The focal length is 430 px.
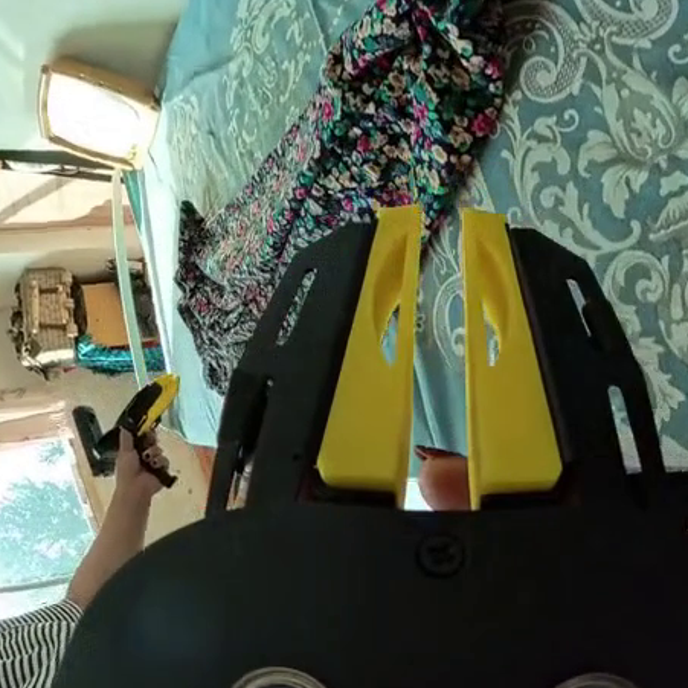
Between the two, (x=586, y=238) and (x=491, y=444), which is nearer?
(x=491, y=444)

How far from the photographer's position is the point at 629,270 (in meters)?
0.184

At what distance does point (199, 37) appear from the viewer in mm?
687

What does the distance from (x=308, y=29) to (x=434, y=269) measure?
31.5 centimetres

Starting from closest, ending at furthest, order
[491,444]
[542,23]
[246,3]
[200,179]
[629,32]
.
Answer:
[491,444], [629,32], [542,23], [246,3], [200,179]

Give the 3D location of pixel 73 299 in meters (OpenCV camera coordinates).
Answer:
(-1.631, -0.168, 2.379)

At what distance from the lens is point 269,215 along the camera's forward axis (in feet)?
1.679

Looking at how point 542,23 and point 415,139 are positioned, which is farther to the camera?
point 415,139

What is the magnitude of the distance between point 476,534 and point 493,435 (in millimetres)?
20

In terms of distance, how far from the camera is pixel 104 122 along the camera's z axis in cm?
103.3

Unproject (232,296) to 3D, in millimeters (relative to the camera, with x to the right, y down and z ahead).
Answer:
(-159, -62, 610)

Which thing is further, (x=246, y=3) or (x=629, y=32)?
(x=246, y=3)

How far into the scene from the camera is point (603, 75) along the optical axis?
6.45 inches

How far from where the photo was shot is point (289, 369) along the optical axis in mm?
82

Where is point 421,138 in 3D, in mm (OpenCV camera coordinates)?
(46, -127, 242)

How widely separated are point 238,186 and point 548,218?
1.644 feet

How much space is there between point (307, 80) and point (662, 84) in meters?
0.370

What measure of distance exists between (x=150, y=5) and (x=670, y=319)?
1.120 meters

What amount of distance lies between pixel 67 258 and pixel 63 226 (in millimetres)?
227

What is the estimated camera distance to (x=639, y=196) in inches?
6.63

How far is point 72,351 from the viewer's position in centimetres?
242.6

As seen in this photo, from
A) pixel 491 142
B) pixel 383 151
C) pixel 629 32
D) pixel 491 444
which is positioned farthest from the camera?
pixel 383 151

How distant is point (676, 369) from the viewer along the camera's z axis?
6.81 inches
